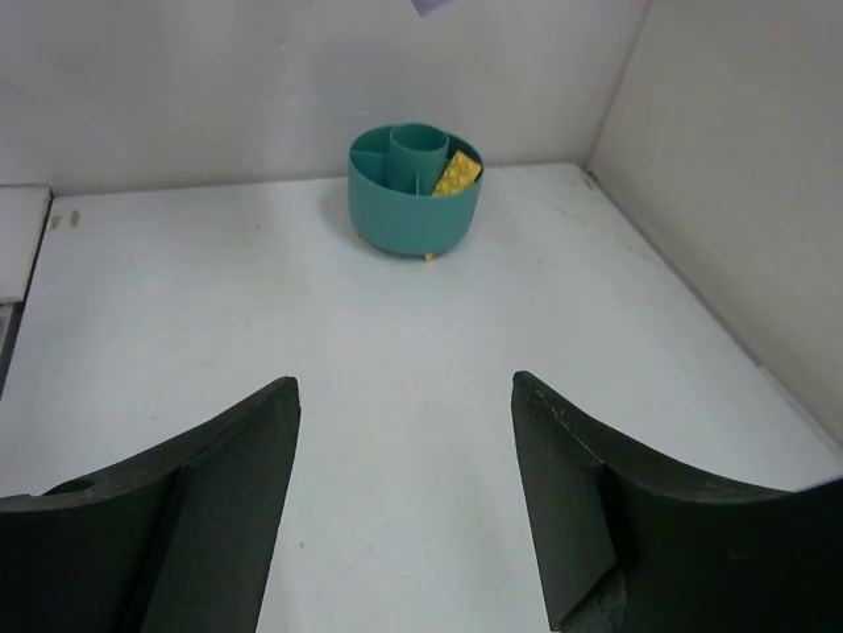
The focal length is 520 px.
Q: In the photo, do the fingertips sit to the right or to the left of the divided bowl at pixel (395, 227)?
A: Right.
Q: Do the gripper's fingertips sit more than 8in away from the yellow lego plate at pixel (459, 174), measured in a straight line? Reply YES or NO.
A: YES.
